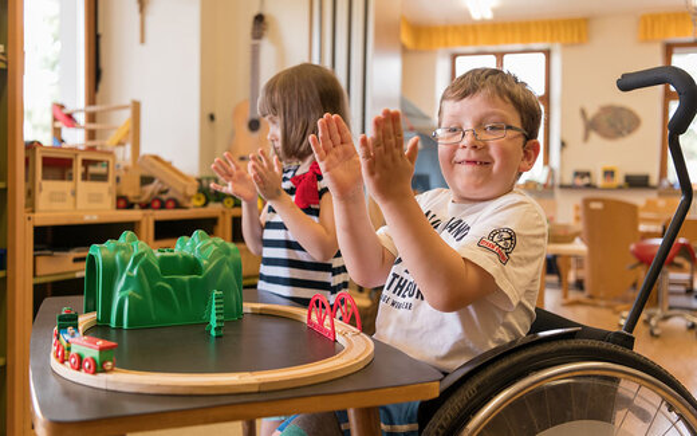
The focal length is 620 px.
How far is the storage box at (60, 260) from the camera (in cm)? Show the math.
Endpoints: (33, 264), (85, 259)
Real size ≈ 17.7 cm
Size in pixels = √((85 - 33)² + (264 - 259)²) = 52 px
Distance from the camera = focal length · real size / size in pixels = 620 · 17.7 / 52 = 211.0 cm
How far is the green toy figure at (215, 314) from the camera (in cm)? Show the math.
Endpoints: (218, 290), (214, 338)
Real size ≈ 6.4 cm
Size in pixels = √((218 - 214)² + (338 - 290)²) = 48 px
Distance from the camera = focal length · real size / size in pixels = 620 · 6.4 / 48 = 82.7 cm
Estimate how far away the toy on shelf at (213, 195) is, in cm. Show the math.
Endpoints: (193, 200), (240, 201)
Real size ≈ 21.6 cm
Size in pixels = √((240 - 193)² + (201 - 200)²) = 47 px
Distance from the camera = focal length · real size / size in pixels = 620 · 21.6 / 47 = 284.9 cm
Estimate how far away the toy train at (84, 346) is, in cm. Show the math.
Endpoints: (56, 321), (114, 367)
Real size ≈ 7.4 cm
Size in pixels = √((114 - 56)² + (367 - 321)²) = 74 px
Distance from the camera = focal length · real size / size in pixels = 620 · 7.4 / 74 = 62.0 cm
